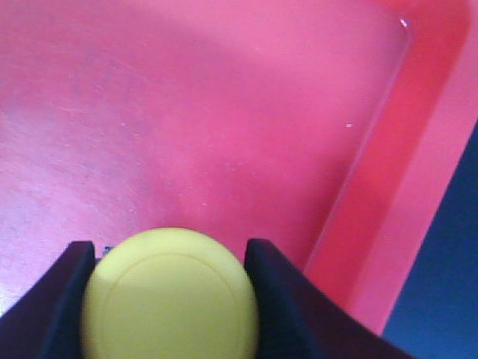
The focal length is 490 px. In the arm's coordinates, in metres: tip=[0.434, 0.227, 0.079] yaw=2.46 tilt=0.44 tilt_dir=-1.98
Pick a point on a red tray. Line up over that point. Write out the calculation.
Red tray: pixel (280, 88)
Going straight down, the gripper lands at: (169, 276)
Error right in the picture: about 0.038 m
Error up in the picture: about 0.066 m
Picture right, in the arm's axes = (cos(yaw), sin(yaw)) = (cos(2.46), sin(2.46)) = (-0.777, 0.630)
Picture up, in the arm's axes = (-sin(yaw), cos(yaw)) = (-0.630, -0.777)
Move = error right * picture right + error up * picture up = 0.038 * (-0.777, 0.630) + 0.066 * (-0.630, -0.777) = (-0.071, -0.027) m
Goal = tip + move = (0.434, 0.227) + (-0.071, -0.027) = (0.363, 0.200) m
Length of the move = sqrt((-0.071)^2 + (-0.027)^2) = 0.076 m
Lined up already (within 0.02 m)? 0.076 >= 0.02, so no
